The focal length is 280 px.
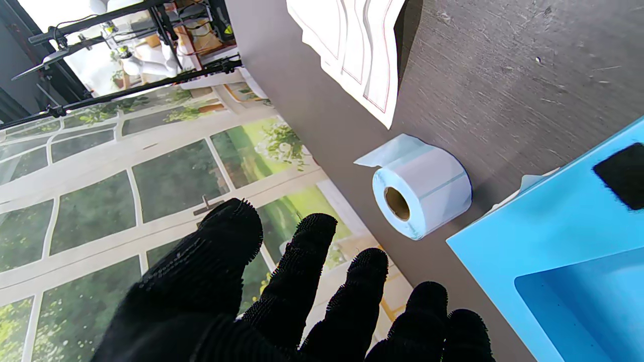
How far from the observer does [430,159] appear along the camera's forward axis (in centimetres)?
28.0

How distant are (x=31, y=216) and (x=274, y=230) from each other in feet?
1.785

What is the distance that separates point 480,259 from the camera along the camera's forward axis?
221 mm

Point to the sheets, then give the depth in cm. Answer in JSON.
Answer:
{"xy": [357, 46], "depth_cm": 33.0}

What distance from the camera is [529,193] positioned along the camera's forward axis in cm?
16.1

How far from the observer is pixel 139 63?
87.88 inches

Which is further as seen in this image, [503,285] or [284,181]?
[284,181]

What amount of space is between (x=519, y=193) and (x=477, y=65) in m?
0.105

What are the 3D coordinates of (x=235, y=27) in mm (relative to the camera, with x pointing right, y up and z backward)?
(-240, 498, -827)

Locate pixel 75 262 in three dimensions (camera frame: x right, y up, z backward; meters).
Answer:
(-0.457, -0.134, -0.520)

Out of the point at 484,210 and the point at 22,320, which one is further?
the point at 22,320

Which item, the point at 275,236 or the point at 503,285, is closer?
the point at 503,285

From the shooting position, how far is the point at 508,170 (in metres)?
0.229

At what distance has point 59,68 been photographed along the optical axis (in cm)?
293.5

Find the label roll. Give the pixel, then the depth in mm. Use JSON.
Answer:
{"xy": [422, 190], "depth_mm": 265}

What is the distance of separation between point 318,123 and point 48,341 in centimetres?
58.8

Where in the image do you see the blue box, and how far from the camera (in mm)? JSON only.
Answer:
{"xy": [543, 261], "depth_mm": 169}

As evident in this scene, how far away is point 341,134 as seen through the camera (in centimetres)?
48.6

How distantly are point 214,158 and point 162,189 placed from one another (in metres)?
0.141

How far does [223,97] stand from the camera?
866 millimetres
